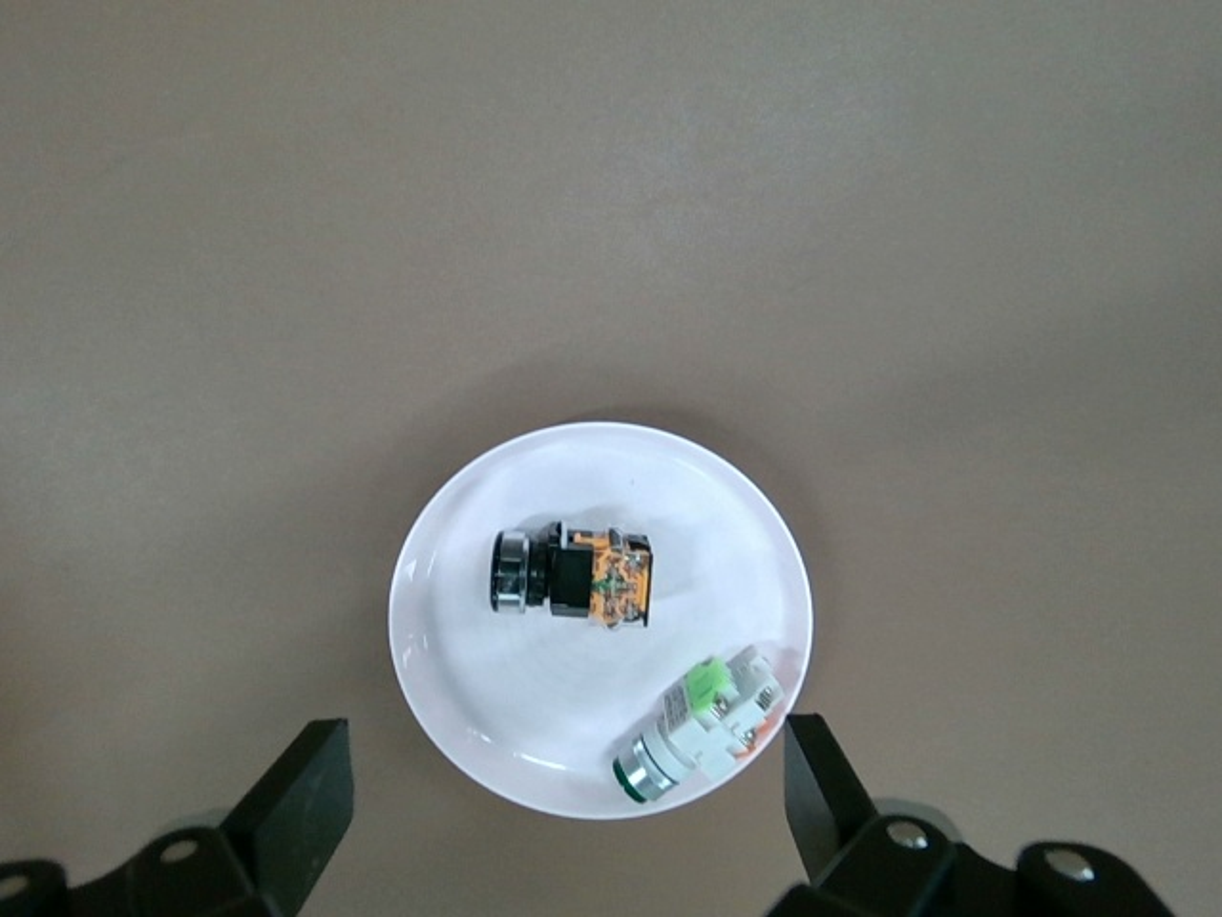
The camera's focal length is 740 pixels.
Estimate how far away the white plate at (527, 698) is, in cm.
33.5
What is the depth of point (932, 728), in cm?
35.1
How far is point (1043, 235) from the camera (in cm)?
30.6
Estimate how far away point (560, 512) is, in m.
0.33
